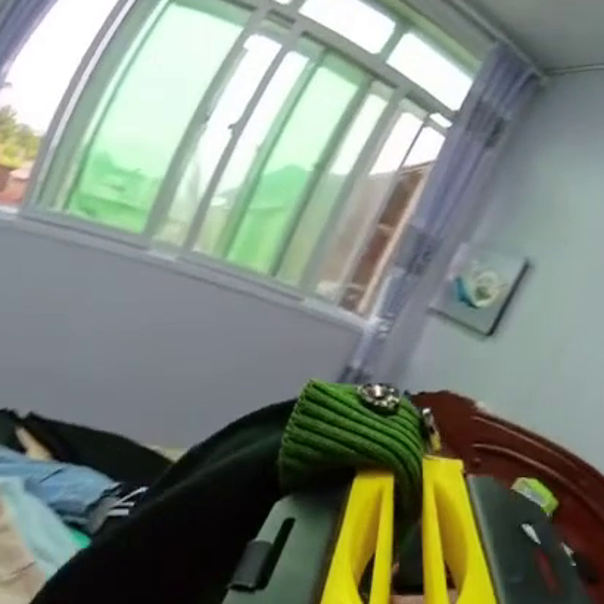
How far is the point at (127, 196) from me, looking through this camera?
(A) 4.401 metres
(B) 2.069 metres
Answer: (B)
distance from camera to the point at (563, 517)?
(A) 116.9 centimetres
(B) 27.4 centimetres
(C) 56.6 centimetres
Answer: (A)
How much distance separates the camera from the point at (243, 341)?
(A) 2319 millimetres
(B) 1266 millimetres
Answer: (A)
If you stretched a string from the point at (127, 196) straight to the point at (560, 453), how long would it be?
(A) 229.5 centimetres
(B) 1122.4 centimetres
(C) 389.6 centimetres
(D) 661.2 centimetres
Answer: (A)
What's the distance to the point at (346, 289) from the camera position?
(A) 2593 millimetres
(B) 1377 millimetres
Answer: (A)
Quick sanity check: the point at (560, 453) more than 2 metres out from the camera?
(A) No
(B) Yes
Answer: (A)
